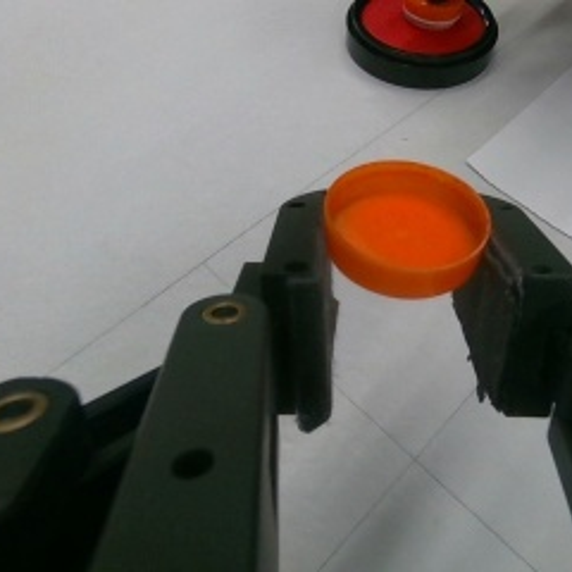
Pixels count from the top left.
A grasp on the small round orange plastic cap requires a jaw opening of about 3.2 cm.
